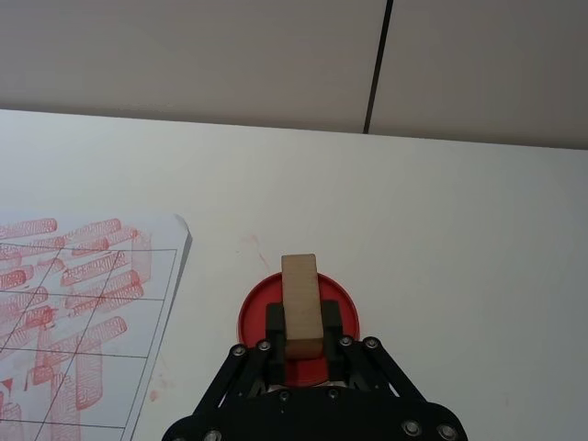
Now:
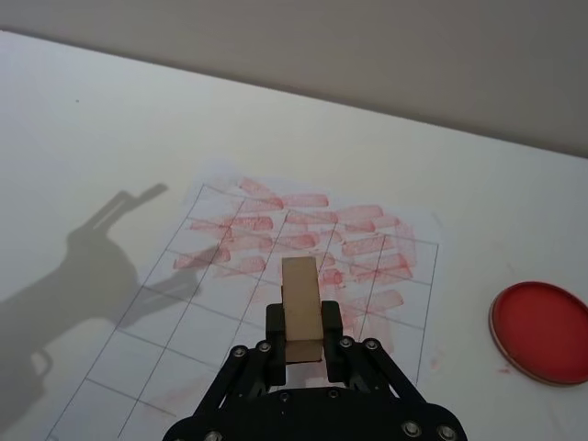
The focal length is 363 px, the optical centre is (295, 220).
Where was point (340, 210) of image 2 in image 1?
[70, 233]
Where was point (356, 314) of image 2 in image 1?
[61, 359]
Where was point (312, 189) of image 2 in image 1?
[39, 215]
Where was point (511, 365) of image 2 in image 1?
hidden
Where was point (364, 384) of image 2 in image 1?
on the gripper
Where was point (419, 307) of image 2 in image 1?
[147, 330]
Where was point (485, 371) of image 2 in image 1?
hidden
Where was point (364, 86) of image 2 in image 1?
[129, 94]
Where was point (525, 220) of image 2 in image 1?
[287, 205]
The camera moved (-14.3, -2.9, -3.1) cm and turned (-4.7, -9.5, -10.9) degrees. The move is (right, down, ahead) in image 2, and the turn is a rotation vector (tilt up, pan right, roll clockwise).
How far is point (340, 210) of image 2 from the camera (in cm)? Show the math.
Match in image 1: (70, 233)
Lens distortion: small
Without the rotation = (70, 233) rotated by (4.7, 9.5, 10.9) degrees = (149, 169)
Parallax in x = 149 − 340 = -191 px
Pixels from centre = 149 − 295 = -146 px
Depth = (focal length × move right − pixels from centre × move ahead) ÷ parallax = (363 × (-14.3) − (-146) × (-3.1)) ÷ (-191) = (-5190.9 − 452.6) ÷ (-191) = -5643.5 ÷ (-191) = 29.5 cm
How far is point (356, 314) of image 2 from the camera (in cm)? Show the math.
Match in image 1: (61, 359)
Lens distortion: small
Without the rotation = (61, 359) rotated by (4.7, 9.5, 10.9) degrees = (126, 280)
Parallax in x = 126 − 356 = -230 px
Pixels from centre = 126 − 295 = -169 px
Depth = (focal length × move right − pixels from centre × move ahead) ÷ parallax = (363 × (-14.3) − (-169) × (-3.1)) ÷ (-230) = (-5190.9 − 523.9) ÷ (-230) = -5714.8 ÷ (-230) = 24.8 cm
